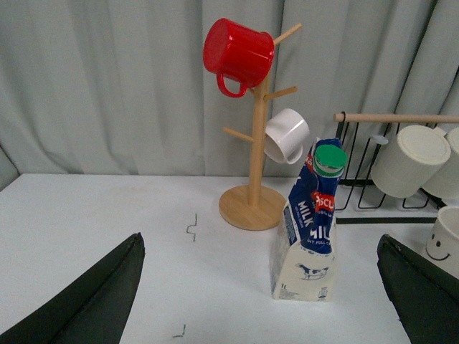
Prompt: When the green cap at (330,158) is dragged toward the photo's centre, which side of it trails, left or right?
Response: right

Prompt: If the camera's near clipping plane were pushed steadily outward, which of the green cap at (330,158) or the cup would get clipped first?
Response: the green cap

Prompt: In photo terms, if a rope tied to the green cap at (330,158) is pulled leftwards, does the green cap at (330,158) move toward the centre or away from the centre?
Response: toward the centre

